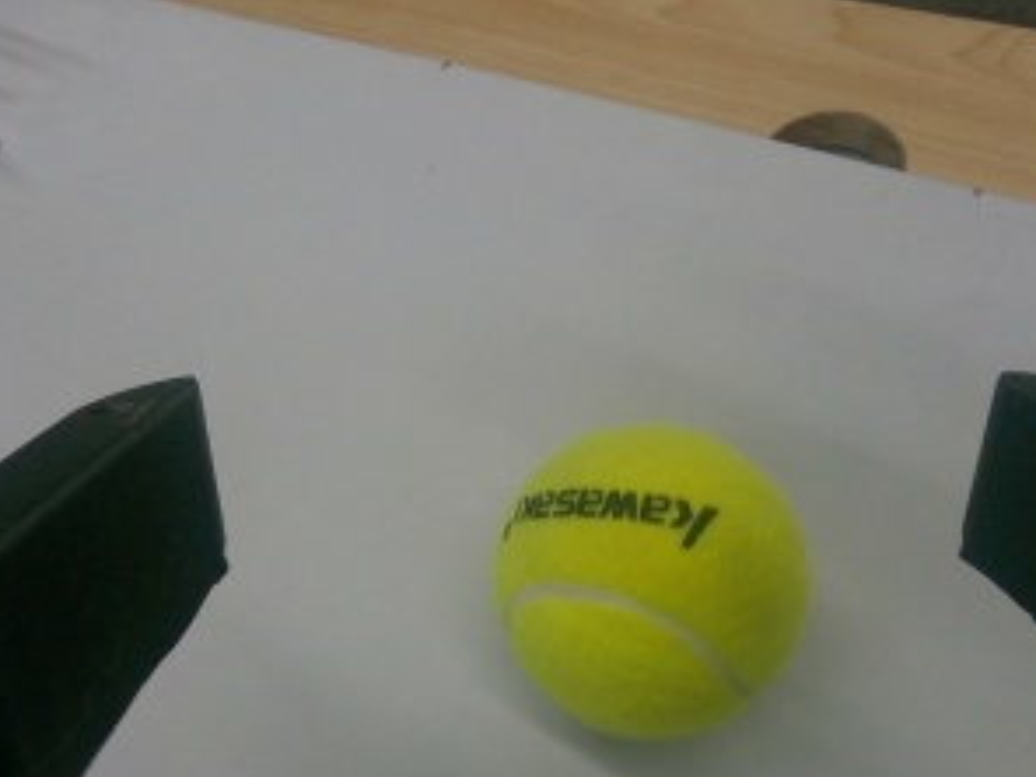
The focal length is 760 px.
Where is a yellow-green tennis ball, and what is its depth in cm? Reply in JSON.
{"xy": [656, 579], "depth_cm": 13.6}
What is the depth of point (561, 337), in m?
0.239
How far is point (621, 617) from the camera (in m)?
0.137
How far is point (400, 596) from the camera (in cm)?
21.1
